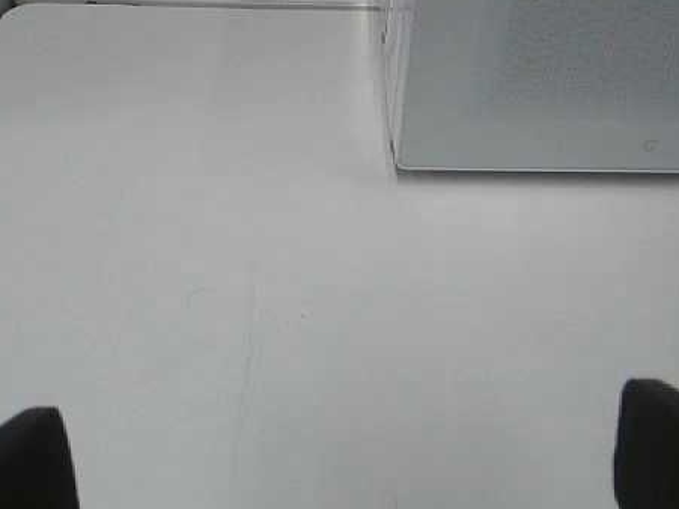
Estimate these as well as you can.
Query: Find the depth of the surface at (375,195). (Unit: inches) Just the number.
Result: 20.9
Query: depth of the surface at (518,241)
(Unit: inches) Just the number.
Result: 19.6
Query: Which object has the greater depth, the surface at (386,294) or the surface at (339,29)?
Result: surface at (339,29)
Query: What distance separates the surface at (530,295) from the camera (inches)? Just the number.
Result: 18.4
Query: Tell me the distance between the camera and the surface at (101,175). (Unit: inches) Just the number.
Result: 21.3
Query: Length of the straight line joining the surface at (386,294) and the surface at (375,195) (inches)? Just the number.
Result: 3.6
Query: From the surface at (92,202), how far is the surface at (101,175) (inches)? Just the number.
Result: 1.1
